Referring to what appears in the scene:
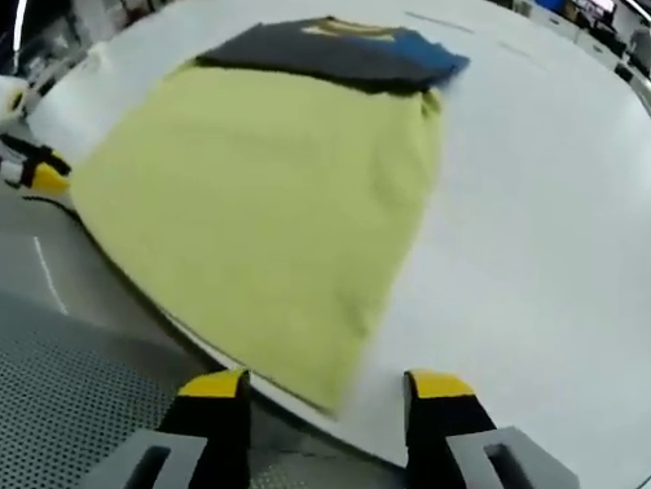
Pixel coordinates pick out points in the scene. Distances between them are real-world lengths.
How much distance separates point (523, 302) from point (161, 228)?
24.1 cm

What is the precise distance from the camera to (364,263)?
14.6 centimetres

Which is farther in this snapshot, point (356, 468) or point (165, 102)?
point (165, 102)

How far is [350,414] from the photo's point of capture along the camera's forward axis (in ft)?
0.367

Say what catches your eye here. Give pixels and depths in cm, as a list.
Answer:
- garment (338, 52): 26.1 cm
- bare table (551, 214): 15.2 cm
- template (267, 201): 17.1 cm

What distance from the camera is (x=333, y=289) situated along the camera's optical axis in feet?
0.461

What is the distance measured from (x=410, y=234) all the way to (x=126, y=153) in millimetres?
282

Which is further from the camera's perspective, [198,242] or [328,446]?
[198,242]

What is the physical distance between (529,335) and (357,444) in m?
0.111

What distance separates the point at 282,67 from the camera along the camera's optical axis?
253mm

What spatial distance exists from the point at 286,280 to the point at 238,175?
8.9cm

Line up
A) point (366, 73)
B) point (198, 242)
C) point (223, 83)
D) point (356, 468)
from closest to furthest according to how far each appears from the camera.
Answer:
point (356, 468)
point (198, 242)
point (366, 73)
point (223, 83)

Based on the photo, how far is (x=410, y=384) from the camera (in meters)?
0.089

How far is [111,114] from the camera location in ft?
0.927

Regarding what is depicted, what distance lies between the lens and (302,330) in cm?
13.2

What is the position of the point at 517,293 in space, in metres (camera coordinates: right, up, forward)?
(0.112, -0.028, 0.131)

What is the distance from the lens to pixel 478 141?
187mm

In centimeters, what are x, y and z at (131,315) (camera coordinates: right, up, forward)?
(-14.2, -5.0, 15.9)
